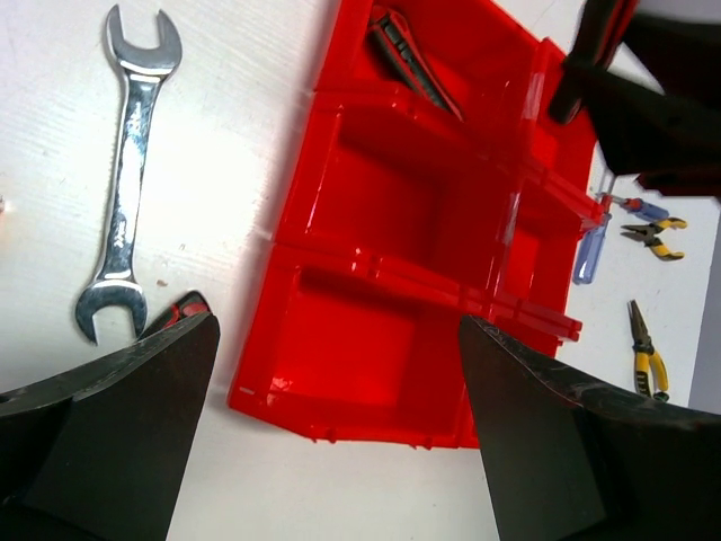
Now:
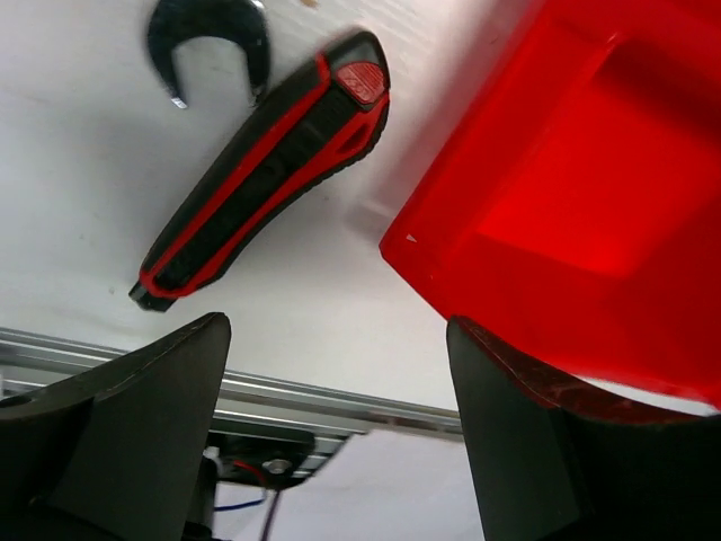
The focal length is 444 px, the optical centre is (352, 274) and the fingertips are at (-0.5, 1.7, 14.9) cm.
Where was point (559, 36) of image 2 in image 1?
[278, 272]
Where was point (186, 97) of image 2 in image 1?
[97, 341]
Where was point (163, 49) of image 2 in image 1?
[87, 315]
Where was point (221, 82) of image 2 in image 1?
[116, 330]
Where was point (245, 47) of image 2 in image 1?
[131, 309]
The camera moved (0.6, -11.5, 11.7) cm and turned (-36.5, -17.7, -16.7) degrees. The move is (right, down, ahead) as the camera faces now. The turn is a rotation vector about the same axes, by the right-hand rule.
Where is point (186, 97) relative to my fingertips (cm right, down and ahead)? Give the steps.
Match in image 1: (97, 341)
Lens distortion: small
Corrected for the turn = (97, 341) rotated by (36.5, 17.7, 16.7) degrees = (268, -13)
Shift in y = -13 - 97 = -110 px
Pixels from centre = -13 - 274 = -287 px
Depth = (focal length * move down - pixels from centre * move ahead) / shift = (444 * (-11.5) - (-287) * 11.7) / (-110) = (-5106 - (-3357.9)) / (-110) = -1748.1 / (-110) = 15.9 cm
Right of the camera = (x - centre x) * depth / focal length = (186 - 352) * 15.9 / 444 = -5.9 cm
Down from the camera = (y - centre y) * depth / focal length = (97 - 274) * 15.9 / 444 = -6.3 cm
From the fingertips = (right, down, depth) - fingertips = (-5.9, -6.3, 15.9) - (-0.5, 1.7, 14.9) = (-5.4, -8.0, 1.0) cm
Is that point where the fingertips would close? no
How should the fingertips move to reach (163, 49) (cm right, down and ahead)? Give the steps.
Match in image 1: (87, 315)
Lens distortion: small
Corrected for the turn = (87, 315) rotated by (36.5, 17.7, 16.7) degrees = (260, -48)
Shift in x = 260 - 163 = 97 px
Pixels from centre = 260 - 352 = -92 px
Depth = (focal length * move right - pixels from centre * move ahead) / shift = (444 * 0.6 - (-92) * 11.7) / 97 = (266.4 - (-1076.4)) / 97 = 1342.8 / 97 = 13.8 cm
Right of the camera ≈ -6.0 cm
Down from the camera ≈ -7.1 cm
From the fingertips = (right, down, depth) - fingertips = (-6.0, -7.1, 13.8) - (-0.5, 1.7, 14.9) = (-5.5, -8.8, -1.1) cm
Is that point where the fingertips would close? no
